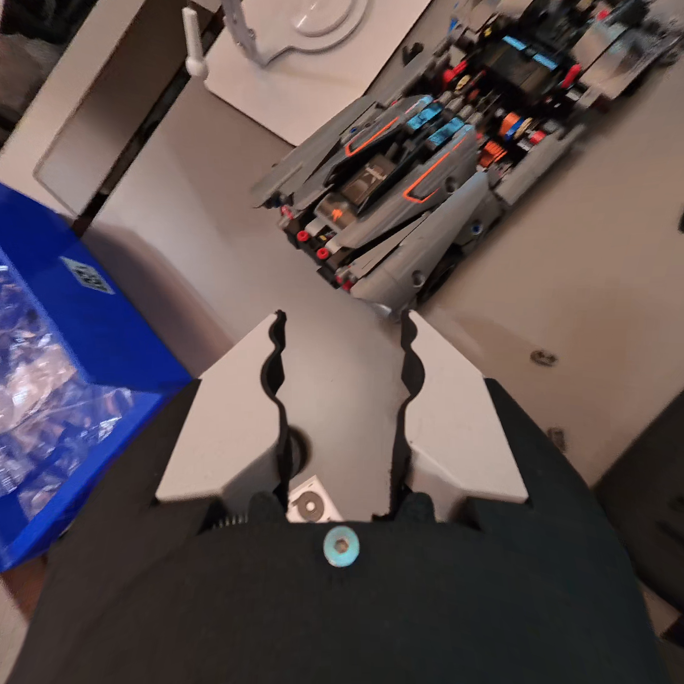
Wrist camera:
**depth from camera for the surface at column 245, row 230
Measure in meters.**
It's 0.274 meters away.

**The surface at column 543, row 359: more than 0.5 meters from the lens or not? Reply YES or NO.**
NO.

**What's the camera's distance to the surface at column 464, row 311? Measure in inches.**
It's about 8.9 inches away.

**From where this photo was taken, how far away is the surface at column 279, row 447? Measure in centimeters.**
Somewhere near 7.1 centimeters.

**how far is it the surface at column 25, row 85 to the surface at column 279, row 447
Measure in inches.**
Roughly 94.8 inches.

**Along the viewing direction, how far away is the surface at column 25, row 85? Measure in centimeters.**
Around 143.7 centimeters.

